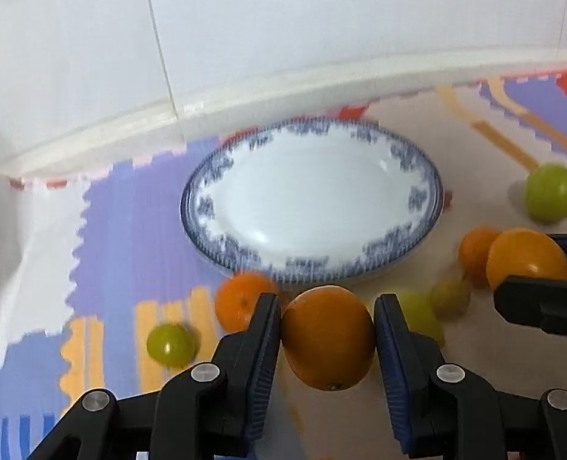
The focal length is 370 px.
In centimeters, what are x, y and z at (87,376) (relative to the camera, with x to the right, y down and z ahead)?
(-13.5, 10.0, 21.4)

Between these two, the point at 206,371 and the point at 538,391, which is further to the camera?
the point at 538,391

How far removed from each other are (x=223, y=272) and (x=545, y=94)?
1.637 ft

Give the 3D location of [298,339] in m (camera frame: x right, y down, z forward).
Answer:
(0.004, 0.035, 0.116)

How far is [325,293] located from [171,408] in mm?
68

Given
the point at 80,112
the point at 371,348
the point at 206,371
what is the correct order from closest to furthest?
1. the point at 206,371
2. the point at 371,348
3. the point at 80,112

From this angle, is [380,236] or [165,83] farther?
[165,83]

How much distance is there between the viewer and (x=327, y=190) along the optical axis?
314mm

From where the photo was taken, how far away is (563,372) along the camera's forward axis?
167 mm

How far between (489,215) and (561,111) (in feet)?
0.923

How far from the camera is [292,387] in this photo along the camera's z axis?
0.199 metres

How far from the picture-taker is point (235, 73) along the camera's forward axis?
0.367 metres

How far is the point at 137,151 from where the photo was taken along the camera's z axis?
377mm

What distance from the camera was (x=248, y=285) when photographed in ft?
0.695

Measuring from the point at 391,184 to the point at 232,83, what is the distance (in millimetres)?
201

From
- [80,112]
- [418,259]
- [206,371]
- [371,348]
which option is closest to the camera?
[206,371]

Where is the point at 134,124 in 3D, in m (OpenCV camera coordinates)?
(-0.163, -0.110, 0.368)

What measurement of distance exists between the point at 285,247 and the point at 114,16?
0.274m

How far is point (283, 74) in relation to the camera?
1.252ft

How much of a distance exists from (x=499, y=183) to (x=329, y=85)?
0.210 metres

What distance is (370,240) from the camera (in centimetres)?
26.2

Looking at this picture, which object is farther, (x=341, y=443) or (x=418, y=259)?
(x=418, y=259)

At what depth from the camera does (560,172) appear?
0.232 metres
